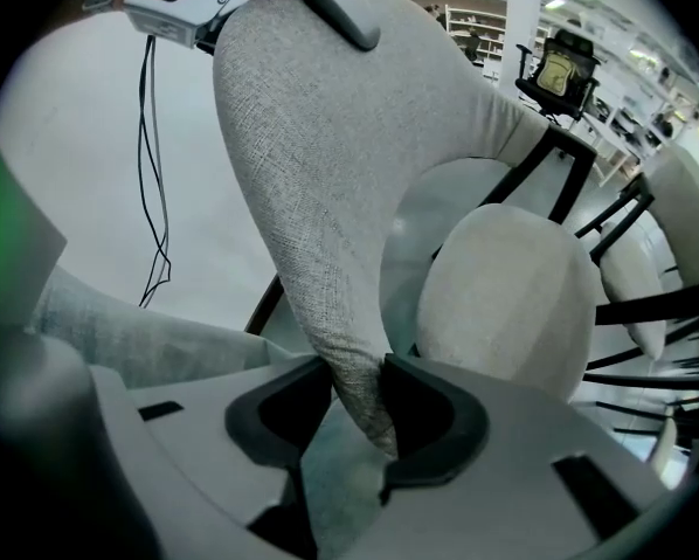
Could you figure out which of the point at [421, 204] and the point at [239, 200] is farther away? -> point at [421, 204]
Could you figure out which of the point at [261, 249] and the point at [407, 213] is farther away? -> point at [407, 213]
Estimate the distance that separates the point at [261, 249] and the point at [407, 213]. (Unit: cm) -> 71.9
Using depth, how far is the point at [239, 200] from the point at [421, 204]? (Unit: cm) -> 84.8
